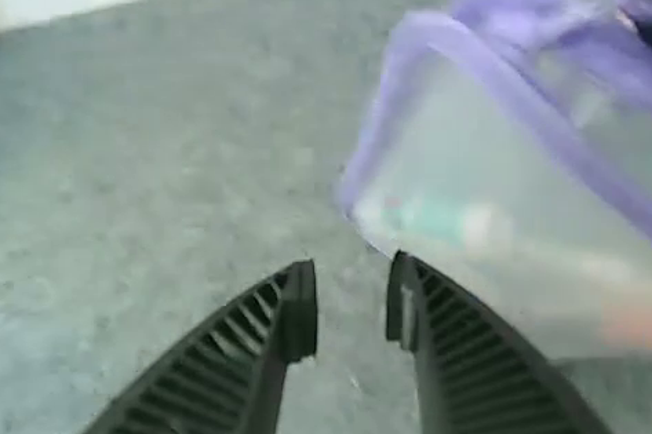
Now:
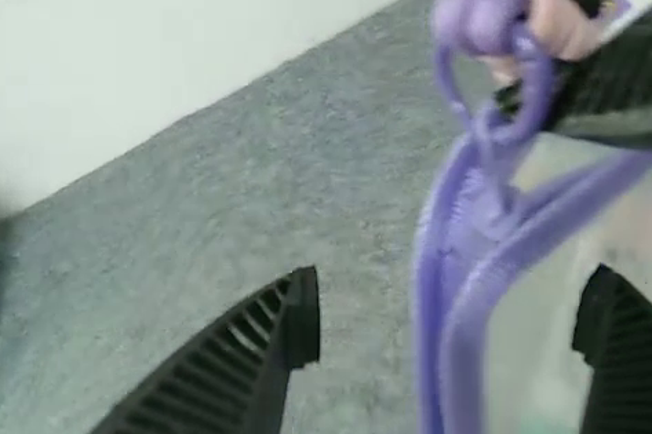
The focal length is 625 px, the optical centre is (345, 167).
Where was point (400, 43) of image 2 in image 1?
out of view
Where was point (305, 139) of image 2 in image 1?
[314, 42]
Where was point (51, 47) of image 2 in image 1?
out of view
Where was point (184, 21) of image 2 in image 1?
out of view
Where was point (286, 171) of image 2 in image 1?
[287, 69]
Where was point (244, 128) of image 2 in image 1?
[254, 13]
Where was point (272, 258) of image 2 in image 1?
[253, 152]
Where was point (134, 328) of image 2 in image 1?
[95, 184]
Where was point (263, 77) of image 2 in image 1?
out of view
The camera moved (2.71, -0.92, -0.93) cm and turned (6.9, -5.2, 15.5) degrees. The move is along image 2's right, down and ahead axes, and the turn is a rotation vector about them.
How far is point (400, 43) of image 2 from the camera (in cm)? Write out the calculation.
Match in image 1: out of view, so can't triangulate
Estimated depth ≈ 41.0 cm
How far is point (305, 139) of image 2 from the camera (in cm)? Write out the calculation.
Match in image 1: (314, 42)
Lens distortion: small
Without the rotation = (314, 42) rotated by (-6.9, 5.2, -15.5) degrees = (349, 123)
Parallax in x = 349 - 305 = 44 px
Pixels from centre = 349 - 345 = 4 px
Depth = (focal length · move right - pixels from centre · move ahead) / parallax = (625 · 2.71 - 4 · (-0.93)) / 44 = (1693.75 - (-3.72)) / 44 = 1697.47 / 44 = 38.6 cm
